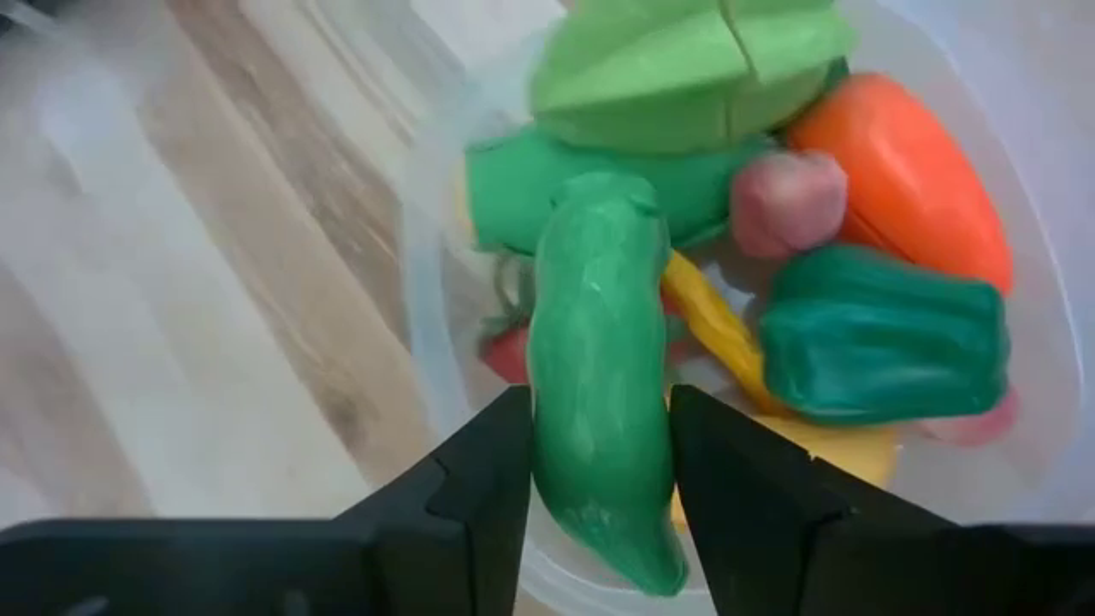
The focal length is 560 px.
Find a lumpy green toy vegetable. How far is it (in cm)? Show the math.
Pixel: (603, 461)
Edges: (534, 389), (661, 382)
Apparent size = sqrt((661 - 534)^2 + (389 - 382)^2) = 127 px
Real size ≈ 2.1 cm
Depth = focal length * real size / apparent size = 560 * 2.1 / 127 = 9.3 cm
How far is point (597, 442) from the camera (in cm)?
8.8
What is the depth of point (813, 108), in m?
0.151
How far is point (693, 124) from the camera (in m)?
0.134
